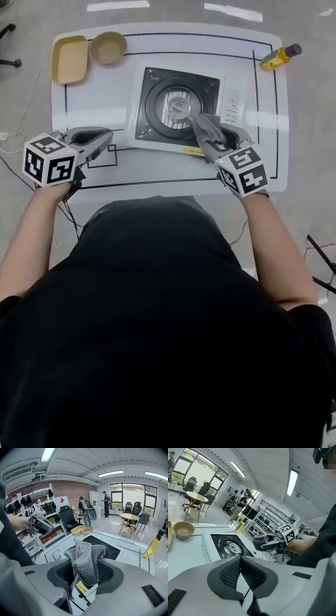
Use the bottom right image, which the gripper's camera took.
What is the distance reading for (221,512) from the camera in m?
3.384

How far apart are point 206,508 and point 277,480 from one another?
3.706m

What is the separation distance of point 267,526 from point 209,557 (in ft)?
11.735

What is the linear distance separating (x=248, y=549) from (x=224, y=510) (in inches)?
173.32

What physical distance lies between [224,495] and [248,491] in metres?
2.490

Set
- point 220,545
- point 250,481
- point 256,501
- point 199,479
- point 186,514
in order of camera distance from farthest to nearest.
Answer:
point 256,501 > point 250,481 > point 199,479 > point 186,514 > point 220,545

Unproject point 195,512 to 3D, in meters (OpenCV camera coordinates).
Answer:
(-1.578, -0.538, 1.112)

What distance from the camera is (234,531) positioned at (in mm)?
664

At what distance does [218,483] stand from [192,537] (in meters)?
5.151

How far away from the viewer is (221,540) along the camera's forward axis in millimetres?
289

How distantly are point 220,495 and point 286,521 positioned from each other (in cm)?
487.9

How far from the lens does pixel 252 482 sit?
10.795 ft

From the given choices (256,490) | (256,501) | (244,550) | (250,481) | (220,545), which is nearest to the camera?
(220,545)

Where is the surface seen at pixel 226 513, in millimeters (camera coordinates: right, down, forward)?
(-1816, -1371, 3876)

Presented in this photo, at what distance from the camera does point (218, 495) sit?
3.463 metres

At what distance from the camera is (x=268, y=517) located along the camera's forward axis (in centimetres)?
363.3

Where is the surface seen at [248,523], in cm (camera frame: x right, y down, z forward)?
(-13.7, -41.1, 268.1)

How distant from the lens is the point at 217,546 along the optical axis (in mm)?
241

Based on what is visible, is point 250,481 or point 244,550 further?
point 250,481

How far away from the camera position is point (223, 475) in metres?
2.841

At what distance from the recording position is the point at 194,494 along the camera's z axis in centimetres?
85.3

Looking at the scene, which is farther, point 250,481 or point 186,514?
point 250,481
